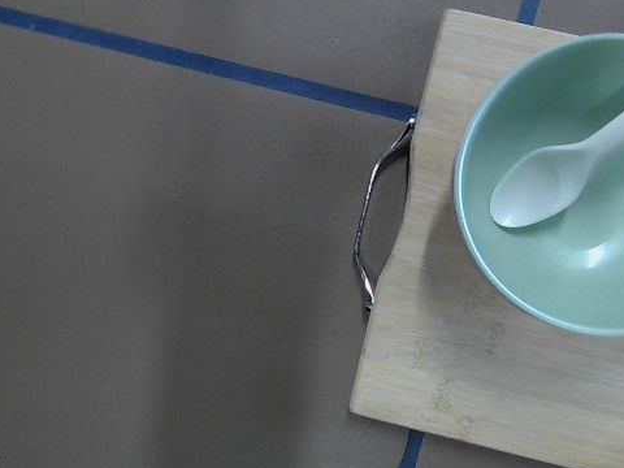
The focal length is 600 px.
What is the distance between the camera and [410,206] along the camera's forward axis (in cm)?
34.5

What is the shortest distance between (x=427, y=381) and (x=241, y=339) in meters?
0.113

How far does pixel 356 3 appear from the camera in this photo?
14.26 inches

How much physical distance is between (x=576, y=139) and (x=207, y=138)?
21.1 centimetres

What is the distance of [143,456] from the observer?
1.205ft

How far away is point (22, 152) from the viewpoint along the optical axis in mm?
382

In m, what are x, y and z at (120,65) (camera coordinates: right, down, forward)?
(-0.115, -0.101, 0.377)

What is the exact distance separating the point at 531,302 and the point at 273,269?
0.153m

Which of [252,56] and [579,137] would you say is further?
[252,56]

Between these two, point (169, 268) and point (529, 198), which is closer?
point (529, 198)

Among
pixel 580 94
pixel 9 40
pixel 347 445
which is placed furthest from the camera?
pixel 9 40

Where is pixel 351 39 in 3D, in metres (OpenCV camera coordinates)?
(0.024, -0.115, 0.362)

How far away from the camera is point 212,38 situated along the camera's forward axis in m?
0.371

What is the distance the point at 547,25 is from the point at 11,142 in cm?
33.0

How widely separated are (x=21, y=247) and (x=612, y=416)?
1.204 ft

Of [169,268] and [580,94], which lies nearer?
[580,94]

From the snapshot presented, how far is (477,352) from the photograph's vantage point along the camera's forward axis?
0.339m

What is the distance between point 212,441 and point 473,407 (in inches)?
6.21

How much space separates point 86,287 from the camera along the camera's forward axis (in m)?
0.375

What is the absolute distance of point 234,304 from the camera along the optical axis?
36.5 cm

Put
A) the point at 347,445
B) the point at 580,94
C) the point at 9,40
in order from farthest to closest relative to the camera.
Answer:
1. the point at 9,40
2. the point at 347,445
3. the point at 580,94

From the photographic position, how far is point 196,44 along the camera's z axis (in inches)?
14.66

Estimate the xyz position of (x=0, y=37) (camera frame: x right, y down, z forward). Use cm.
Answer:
(-19.0, -12.0, 38.6)
